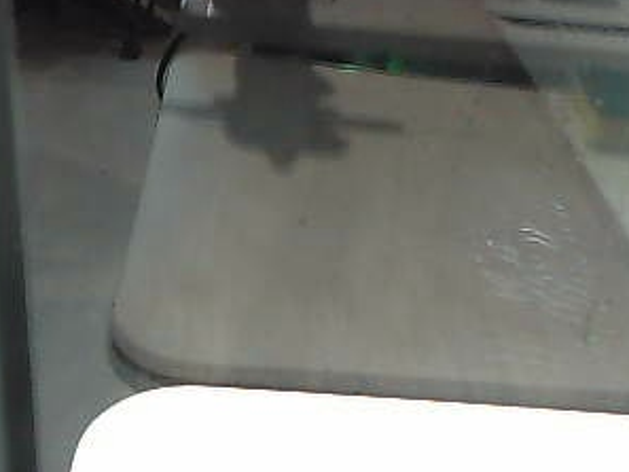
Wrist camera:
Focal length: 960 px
The range from the camera to the point at (473, 434) is 435 mm.
The range from the camera to the point at (325, 411) is 438 mm.
The range from the camera to the point at (439, 426) is 438 mm.
The range from the camera to the point at (123, 451) is 400 mm.
The range from the camera to the point at (509, 454) is 427 mm.
The range from the camera to the point at (306, 470) is 403 mm.
The point at (473, 434) and the point at (509, 454) are 18 mm apart.
